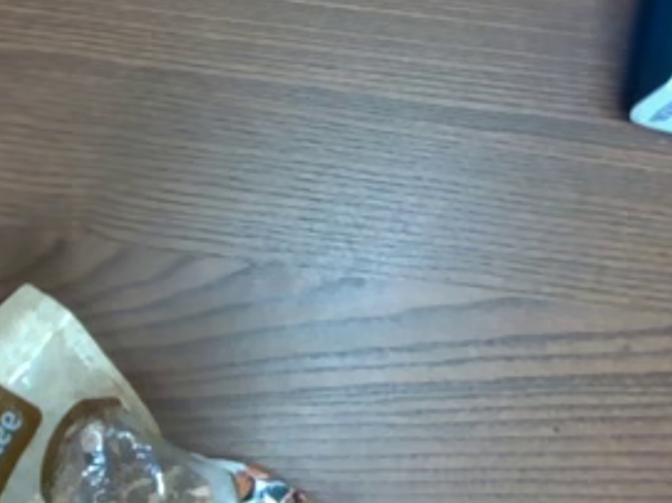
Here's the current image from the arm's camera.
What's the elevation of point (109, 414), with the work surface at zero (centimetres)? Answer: 2
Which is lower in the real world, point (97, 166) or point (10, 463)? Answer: point (97, 166)
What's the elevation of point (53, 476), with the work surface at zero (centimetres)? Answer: 3
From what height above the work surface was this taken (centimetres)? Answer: 40
